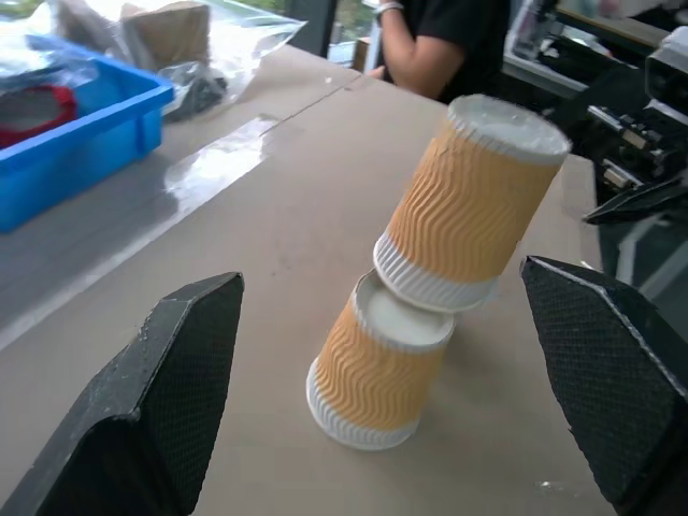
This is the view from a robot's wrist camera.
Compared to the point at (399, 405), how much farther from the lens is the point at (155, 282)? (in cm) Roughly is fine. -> Approx. 8 centimeters
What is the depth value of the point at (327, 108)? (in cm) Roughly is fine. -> Approx. 58 centimeters
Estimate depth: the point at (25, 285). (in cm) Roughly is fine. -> Approx. 27 centimeters
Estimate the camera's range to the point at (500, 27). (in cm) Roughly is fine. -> Approx. 87 centimeters
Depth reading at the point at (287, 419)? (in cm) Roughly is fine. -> Approx. 24 centimeters
